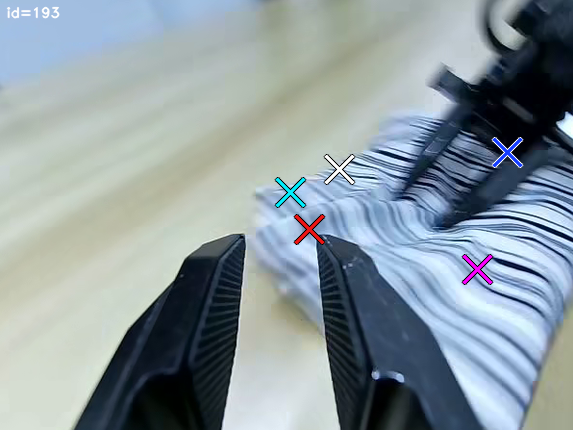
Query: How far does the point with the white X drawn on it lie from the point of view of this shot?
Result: The camera's distance to the point with the white X drawn on it comes out to 22.4 centimetres.
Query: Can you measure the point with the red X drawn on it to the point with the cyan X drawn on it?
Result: Measured point to point, the point with the red X drawn on it and the point with the cyan X drawn on it are 4.5 centimetres apart.
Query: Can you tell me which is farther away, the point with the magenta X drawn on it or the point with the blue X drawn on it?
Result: Of the point with the magenta X drawn on it and the point with the blue X drawn on it, the more remote from the camera is the point with the blue X drawn on it.
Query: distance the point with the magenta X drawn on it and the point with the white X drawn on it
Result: distance from the point with the magenta X drawn on it to the point with the white X drawn on it is roughly 11.5 centimetres
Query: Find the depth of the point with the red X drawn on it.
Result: The point with the red X drawn on it is at a depth of 16.2 centimetres.
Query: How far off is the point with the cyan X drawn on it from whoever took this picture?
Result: The point with the cyan X drawn on it appears at a camera distance of 19.9 centimetres.
